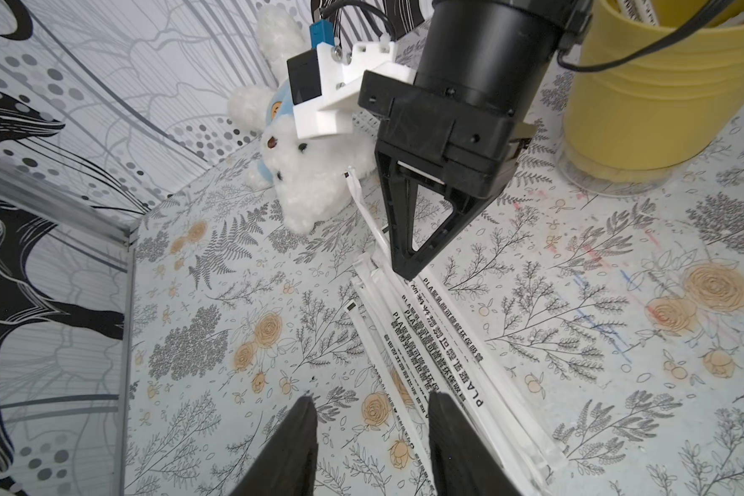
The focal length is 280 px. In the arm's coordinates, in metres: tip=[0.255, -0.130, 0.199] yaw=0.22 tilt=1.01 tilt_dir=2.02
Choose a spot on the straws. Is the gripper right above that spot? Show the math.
Straws: at (432, 354)
Going straight down, the gripper lands at: (441, 410)
Offset right in the image ≈ -0.002 m
Offset up in the image ≈ 0.042 m
Image right, in the arm's axes = (cos(yaw), sin(yaw)) = (cos(0.22), sin(0.22)) = (0.976, 0.218)
Image up, in the arm's axes = (-sin(yaw), cos(yaw)) = (-0.218, 0.976)
Move = offset right * image right + offset up * image up = -0.002 * (0.976, 0.218) + 0.042 * (-0.218, 0.976) = (-0.011, 0.041) m
Target = tip + move = (0.255, -0.130) + (-0.011, 0.041) = (0.244, -0.089) m
Distance to move = sqrt((-0.011)^2 + 0.041^2) = 0.042 m
Lined up (within 0.02 m)? 0.042 >= 0.02, so no
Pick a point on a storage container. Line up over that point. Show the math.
Storage container: at (642, 100)
Going straight down, the gripper lands at: (441, 410)
Offset right in the image ≈ 0.171 m
Offset up in the image ≈ 0.175 m
Image right, in the arm's axes = (cos(yaw), sin(yaw)) = (cos(0.22), sin(0.22)) = (0.976, 0.218)
Image up, in the arm's axes = (-sin(yaw), cos(yaw)) = (-0.218, 0.976)
Move = offset right * image right + offset up * image up = 0.171 * (0.976, 0.218) + 0.175 * (-0.218, 0.976) = (0.129, 0.208) m
Target = tip + move = (0.255, -0.130) + (0.129, 0.208) = (0.384, 0.078) m
Distance to move = sqrt(0.129^2 + 0.208^2) = 0.245 m
Already lined up (within 0.02 m)? 0.245 >= 0.02, so no
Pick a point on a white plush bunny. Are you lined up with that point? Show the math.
White plush bunny: at (305, 179)
Going straight down, the gripper lands at: (441, 410)
Offset right in the image ≈ -0.115 m
Offset up in the image ≈ 0.214 m
Image right, in the arm's axes = (cos(yaw), sin(yaw)) = (cos(0.22), sin(0.22)) = (0.976, 0.218)
Image up, in the arm's axes = (-sin(yaw), cos(yaw)) = (-0.218, 0.976)
Move = offset right * image right + offset up * image up = -0.115 * (0.976, 0.218) + 0.214 * (-0.218, 0.976) = (-0.159, 0.184) m
Target = tip + move = (0.255, -0.130) + (-0.159, 0.184) = (0.096, 0.054) m
Distance to move = sqrt((-0.159)^2 + 0.184^2) = 0.243 m
Lined up (within 0.02 m)? 0.243 >= 0.02, so no
